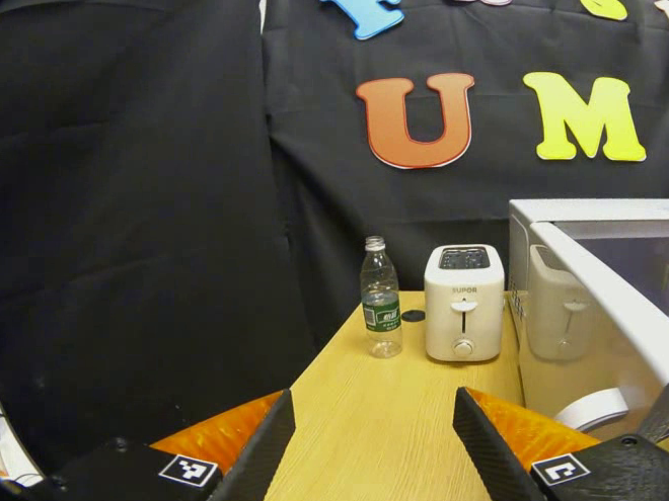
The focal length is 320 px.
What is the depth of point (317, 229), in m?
0.855
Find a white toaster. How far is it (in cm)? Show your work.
Location: (463, 267)
Edge pixels: (426, 303), (503, 303)
Size in pixels = 503 − 426 = 77 px
Real size ≈ 11.2 cm
Depth = focal length × real size ÷ size in pixels = 320 × 11.2 ÷ 77 = 46.5 cm
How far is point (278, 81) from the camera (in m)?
0.724
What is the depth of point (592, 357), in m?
0.173
